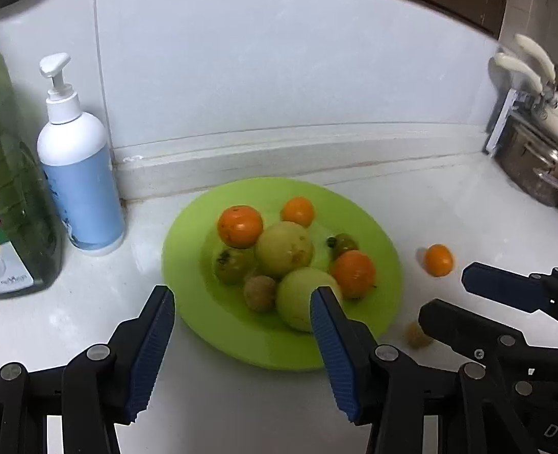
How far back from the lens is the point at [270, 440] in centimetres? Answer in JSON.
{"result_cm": 17.9}
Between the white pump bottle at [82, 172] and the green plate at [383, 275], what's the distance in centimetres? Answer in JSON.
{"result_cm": 27.1}
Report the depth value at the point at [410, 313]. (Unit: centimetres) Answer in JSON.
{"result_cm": 27.2}
